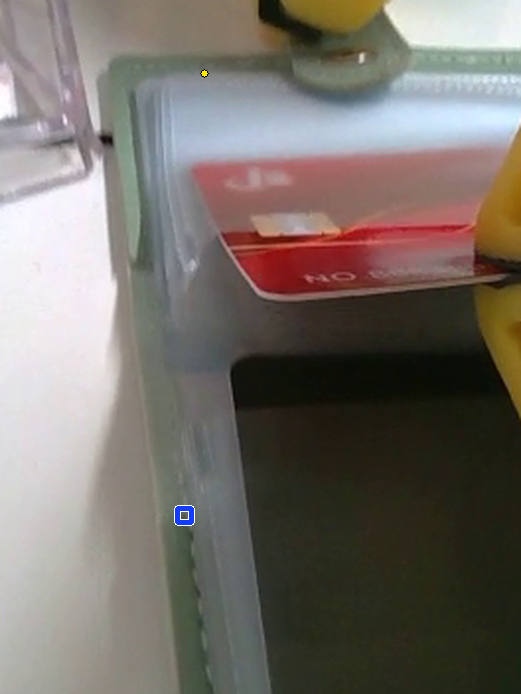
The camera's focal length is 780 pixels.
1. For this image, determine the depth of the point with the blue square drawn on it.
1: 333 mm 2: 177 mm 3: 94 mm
3
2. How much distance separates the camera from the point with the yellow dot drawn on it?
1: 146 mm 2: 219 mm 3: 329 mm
1
